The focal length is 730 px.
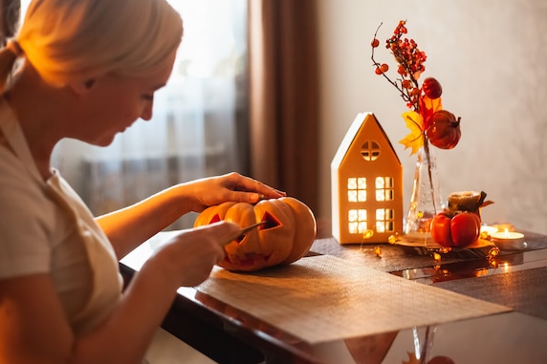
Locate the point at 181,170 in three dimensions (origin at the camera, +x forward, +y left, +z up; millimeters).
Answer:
(3361, 424, 53)

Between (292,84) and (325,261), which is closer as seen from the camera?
(325,261)

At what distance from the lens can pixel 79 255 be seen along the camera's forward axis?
92cm

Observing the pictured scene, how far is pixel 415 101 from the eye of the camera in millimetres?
1528

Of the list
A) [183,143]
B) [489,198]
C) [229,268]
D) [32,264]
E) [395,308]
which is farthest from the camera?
[183,143]

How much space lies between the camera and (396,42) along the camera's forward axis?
150 cm

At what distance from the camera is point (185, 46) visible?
3.31m

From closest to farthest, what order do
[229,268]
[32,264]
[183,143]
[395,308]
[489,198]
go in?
1. [32,264]
2. [395,308]
3. [229,268]
4. [489,198]
5. [183,143]

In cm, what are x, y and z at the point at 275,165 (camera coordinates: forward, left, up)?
(352, -1, 8)

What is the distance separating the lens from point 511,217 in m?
2.59

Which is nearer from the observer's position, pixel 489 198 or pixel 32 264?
pixel 32 264

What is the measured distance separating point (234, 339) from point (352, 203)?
1.89 ft

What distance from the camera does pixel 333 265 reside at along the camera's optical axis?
135 centimetres

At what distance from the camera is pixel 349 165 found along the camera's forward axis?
5.14 ft

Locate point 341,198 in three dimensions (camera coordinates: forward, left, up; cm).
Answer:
(157, -15, -3)

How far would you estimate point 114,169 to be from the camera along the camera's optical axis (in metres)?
3.21

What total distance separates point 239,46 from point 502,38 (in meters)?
1.31

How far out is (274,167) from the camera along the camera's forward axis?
138 inches

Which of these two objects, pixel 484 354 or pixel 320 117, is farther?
pixel 320 117

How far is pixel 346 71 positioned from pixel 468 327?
8.24ft

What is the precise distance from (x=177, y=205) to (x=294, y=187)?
85.5 inches

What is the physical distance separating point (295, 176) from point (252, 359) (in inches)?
100

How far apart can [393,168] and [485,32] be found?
1268mm
